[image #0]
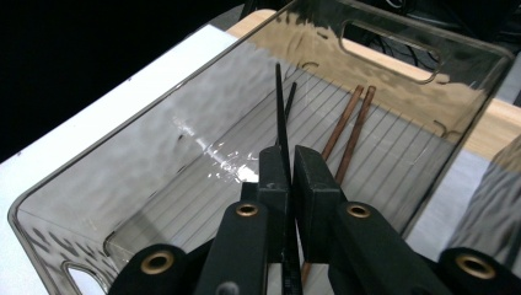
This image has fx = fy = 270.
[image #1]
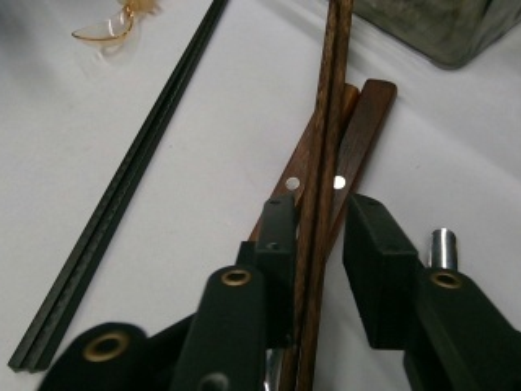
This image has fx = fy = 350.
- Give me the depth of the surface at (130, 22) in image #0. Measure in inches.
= 14.7
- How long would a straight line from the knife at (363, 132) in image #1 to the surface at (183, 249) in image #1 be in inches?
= 3.7
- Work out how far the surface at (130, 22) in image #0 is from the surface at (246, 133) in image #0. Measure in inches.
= 10.7
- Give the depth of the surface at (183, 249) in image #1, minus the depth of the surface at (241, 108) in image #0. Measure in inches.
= -3.3
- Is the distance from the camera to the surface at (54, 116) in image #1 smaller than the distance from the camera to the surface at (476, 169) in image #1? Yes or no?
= no
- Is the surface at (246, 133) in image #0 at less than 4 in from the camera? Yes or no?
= no
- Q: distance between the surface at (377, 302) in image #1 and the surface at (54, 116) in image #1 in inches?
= 8.3
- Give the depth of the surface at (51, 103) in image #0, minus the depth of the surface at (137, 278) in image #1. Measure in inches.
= 6.0
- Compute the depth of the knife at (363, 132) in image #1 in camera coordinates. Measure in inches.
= 5.9
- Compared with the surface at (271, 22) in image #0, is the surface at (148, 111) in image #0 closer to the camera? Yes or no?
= yes
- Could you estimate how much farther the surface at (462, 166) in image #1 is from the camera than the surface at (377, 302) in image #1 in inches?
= 2.9
